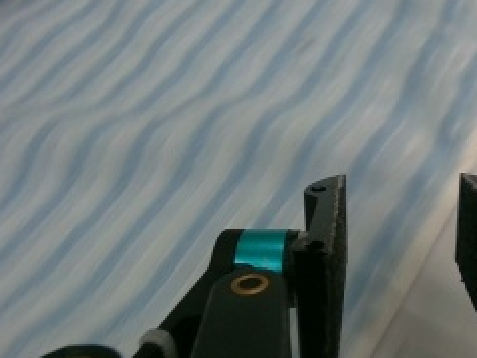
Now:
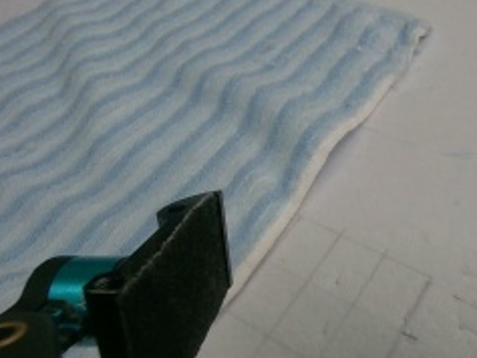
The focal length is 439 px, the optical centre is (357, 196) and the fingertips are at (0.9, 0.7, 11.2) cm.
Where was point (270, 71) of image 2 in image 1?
[319, 84]
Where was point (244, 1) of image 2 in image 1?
out of view
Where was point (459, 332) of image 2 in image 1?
out of view
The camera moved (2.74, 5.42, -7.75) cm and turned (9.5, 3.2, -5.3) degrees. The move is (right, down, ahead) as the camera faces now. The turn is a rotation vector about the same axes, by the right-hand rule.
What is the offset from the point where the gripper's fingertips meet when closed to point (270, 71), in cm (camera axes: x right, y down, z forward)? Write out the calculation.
Same point in image 1: (319, 84)
Lens distortion: small
With the camera's turn undone = (319, 84) rotated by (-9.5, -3.2, 5.3) degrees = (303, 154)
Parallax in y = 154 - 71 = 83 px
Pixels from centre = 154 - 196 = -42 px
Depth = (focal length * move down - pixels from centre * move ahead) / parallax = (439 * 5.42 - (-42) * (-7.75)) / 83 = (2379.38 - 325.5) / 83 = 2053.88 / 83 = 24.7 cm
Right of the camera = (x - centre x) * depth / focal length = (270 - 357) * 24.7 / 439 = -4.9 cm
Down from the camera = (y - centre y) * depth / focal length = (71 - 196) * 24.7 / 439 = -7.0 cm
Offset = (right, down, depth) - fingertips = (-4.9, -7.0, 24.7) - (0.9, 0.7, 11.2) = (-5.8, -7.7, 13.5) cm
If I closed now, would that point be between the fingertips? no
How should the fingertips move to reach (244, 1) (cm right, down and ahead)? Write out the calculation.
Same point in image 1: out of view, so can't triangulate
Depth by eye: about 30.0 cm
Right of the camera: about -7.8 cm
Down from the camera: about -13.5 cm
Offset = (right, down, depth) - fingertips = (-7.8, -13.5, 30.0) - (0.9, 0.7, 11.2) = (-8.7, -14.2, 18.8) cm
If I closed now, would that point be between the fingertips? no
